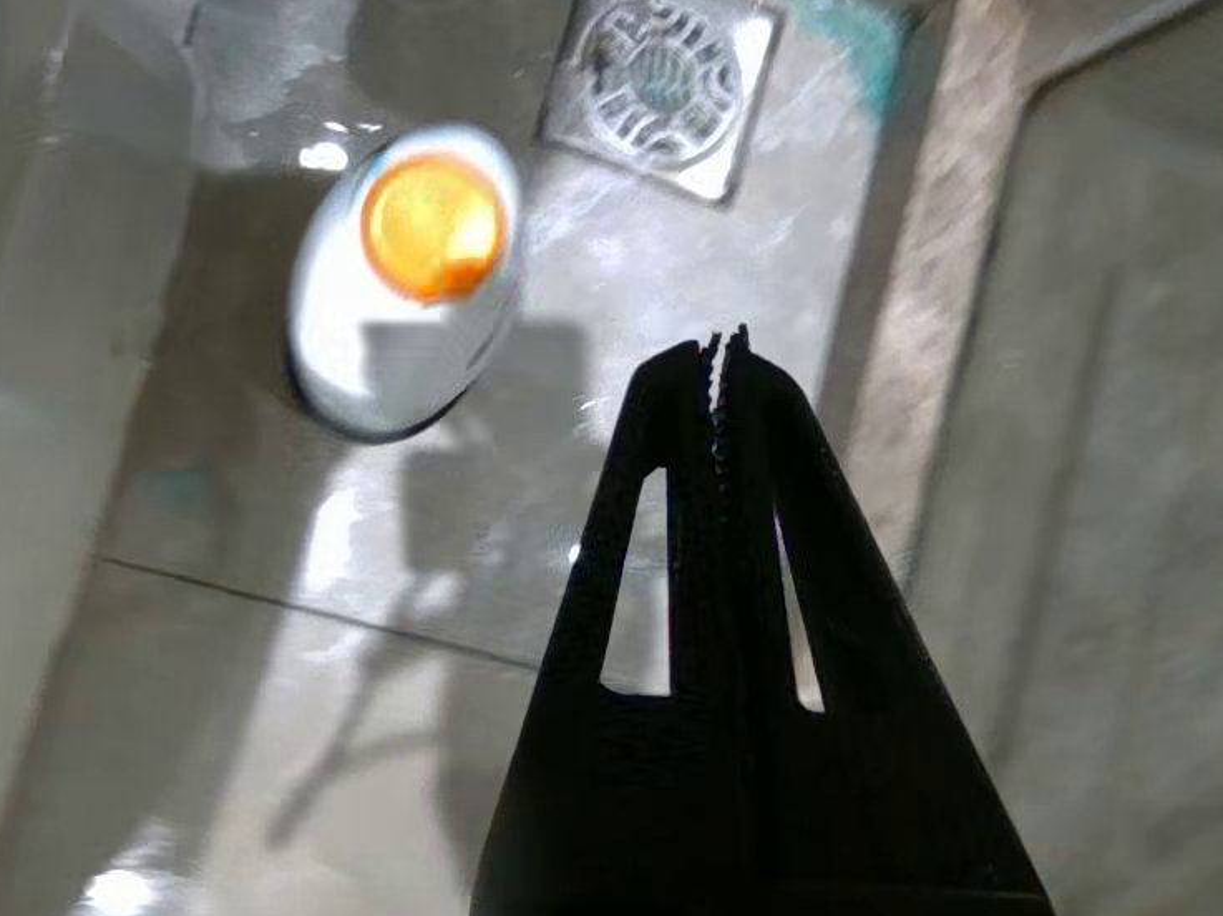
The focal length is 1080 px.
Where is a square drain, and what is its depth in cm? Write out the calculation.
Pixel: (664, 85)
Opposite edges: (566, 38), (756, 109)
Size in pixels = sqrt((756 - 566)^2 + (109 - 38)^2) = 203 px
Real size: about 10.1 cm
Distance from the camera = focal length * real size / size in pixels = 1080 * 10.1 / 203 = 53.7 cm
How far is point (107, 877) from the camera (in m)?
0.458
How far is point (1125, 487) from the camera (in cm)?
54.5
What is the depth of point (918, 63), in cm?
54.3
